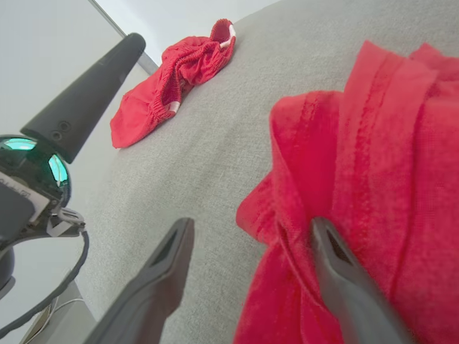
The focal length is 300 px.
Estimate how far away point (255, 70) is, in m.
0.28
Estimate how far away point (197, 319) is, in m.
0.16
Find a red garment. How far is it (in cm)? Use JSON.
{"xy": [197, 57], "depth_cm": 34.8}
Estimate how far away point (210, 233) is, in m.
0.19
